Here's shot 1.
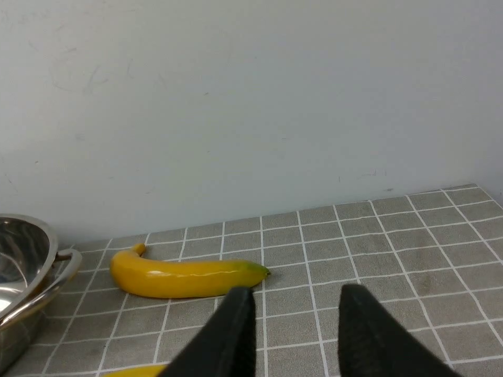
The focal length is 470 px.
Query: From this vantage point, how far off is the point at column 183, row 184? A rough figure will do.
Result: Roughly 621 millimetres
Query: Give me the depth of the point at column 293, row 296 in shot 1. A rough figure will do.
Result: Roughly 476 millimetres
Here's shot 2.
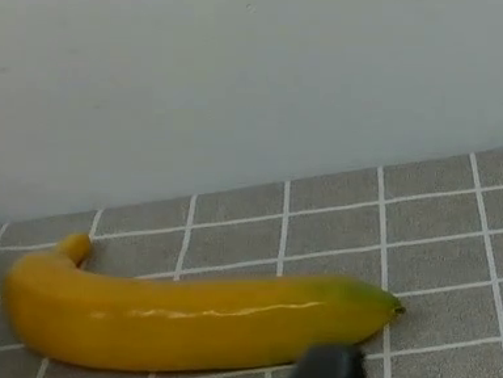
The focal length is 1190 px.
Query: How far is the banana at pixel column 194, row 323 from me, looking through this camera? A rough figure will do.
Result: Roughly 492 millimetres
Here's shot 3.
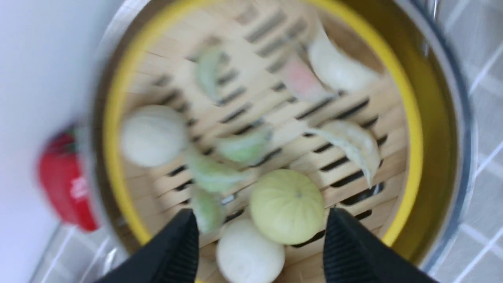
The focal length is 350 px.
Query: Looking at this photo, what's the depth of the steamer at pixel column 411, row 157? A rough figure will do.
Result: Roughly 236 millimetres
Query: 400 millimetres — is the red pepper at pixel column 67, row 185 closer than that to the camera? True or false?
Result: True
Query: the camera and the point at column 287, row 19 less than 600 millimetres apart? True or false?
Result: True
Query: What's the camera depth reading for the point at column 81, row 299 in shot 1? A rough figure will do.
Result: Roughly 530 millimetres
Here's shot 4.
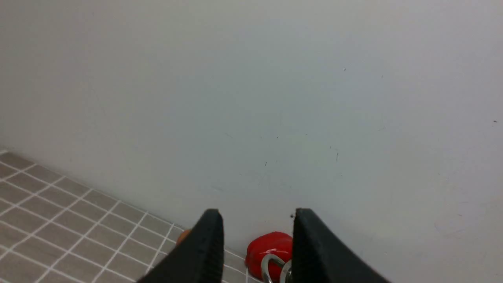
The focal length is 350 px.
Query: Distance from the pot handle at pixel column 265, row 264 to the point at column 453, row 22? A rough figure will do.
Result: Roughly 435 millimetres
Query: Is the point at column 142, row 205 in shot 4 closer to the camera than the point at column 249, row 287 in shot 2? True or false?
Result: False
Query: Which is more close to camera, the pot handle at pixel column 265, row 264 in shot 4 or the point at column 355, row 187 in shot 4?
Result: The pot handle at pixel column 265, row 264 in shot 4
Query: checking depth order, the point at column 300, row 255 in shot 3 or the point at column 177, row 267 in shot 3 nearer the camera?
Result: The point at column 177, row 267 in shot 3
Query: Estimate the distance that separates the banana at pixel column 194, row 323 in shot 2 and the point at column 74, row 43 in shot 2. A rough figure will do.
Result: Roughly 188 millimetres
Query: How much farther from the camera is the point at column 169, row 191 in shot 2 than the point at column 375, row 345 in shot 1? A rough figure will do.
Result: 573 millimetres
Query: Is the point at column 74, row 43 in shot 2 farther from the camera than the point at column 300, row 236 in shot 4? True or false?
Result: True
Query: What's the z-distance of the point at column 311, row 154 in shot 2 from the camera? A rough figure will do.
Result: Roughly 643 millimetres
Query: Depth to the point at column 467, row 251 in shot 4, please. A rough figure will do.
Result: Roughly 639 millimetres
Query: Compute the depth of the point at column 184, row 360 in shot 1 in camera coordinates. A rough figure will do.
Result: Roughly 82 millimetres
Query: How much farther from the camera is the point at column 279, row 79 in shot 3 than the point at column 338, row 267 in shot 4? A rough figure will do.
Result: 211 millimetres
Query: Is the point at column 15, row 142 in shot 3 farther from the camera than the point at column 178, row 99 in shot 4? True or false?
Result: False
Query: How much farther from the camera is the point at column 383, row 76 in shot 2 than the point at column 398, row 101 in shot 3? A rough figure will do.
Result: 370 millimetres
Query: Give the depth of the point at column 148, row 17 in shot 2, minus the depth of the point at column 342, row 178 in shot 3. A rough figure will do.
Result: 323 millimetres
